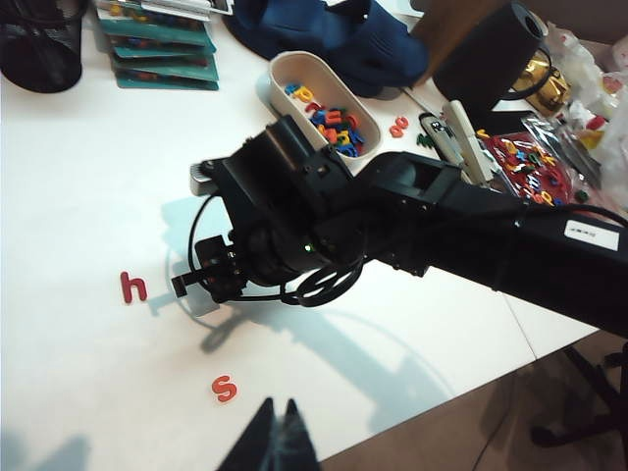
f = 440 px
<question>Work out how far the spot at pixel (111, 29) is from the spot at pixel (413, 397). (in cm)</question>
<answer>56.2cm.</answer>
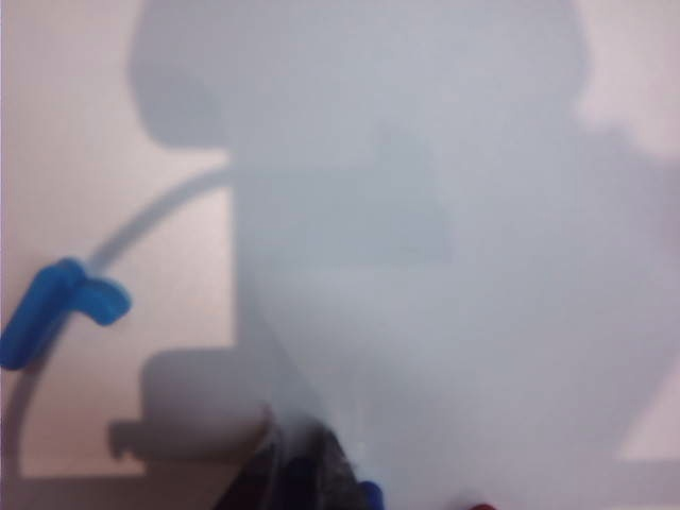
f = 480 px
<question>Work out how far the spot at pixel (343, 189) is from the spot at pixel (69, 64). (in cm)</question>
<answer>5.2cm.</answer>
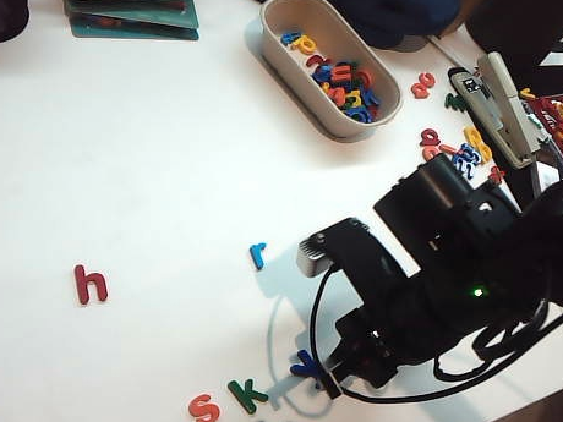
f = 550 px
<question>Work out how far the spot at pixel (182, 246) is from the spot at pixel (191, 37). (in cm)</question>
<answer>25.5cm.</answer>
